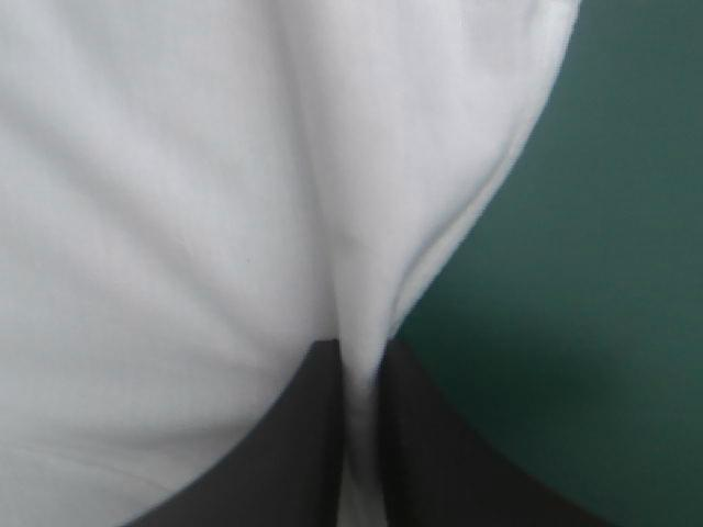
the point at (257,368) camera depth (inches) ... 4.9
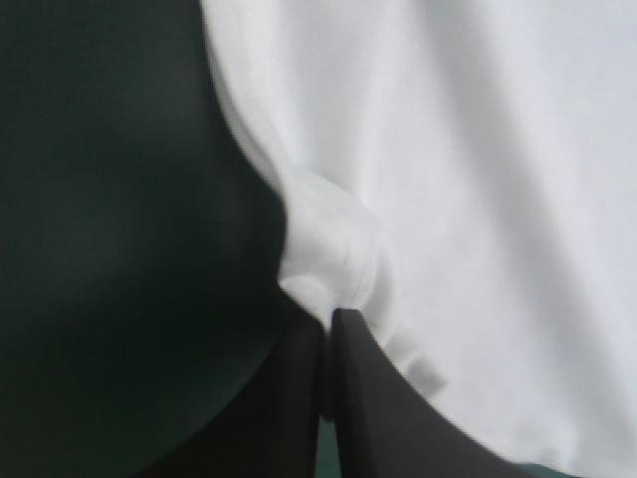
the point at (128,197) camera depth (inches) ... 4.9
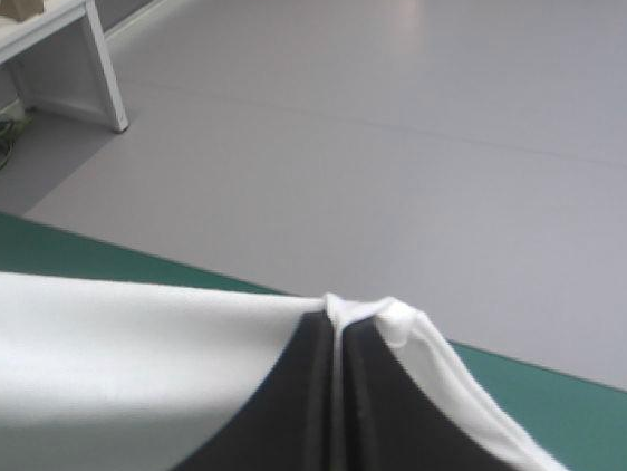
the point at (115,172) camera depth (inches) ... 85.8
